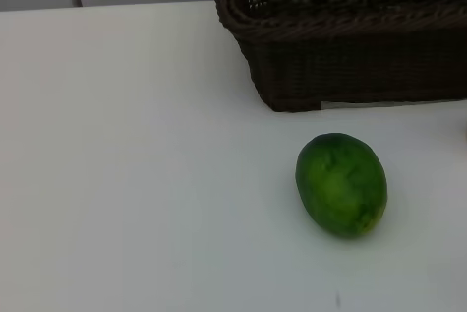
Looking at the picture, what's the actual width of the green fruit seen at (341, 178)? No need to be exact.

It measures about 3 inches.

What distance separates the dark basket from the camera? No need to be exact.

19 inches from the camera.

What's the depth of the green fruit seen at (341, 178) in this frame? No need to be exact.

That's 17 inches.

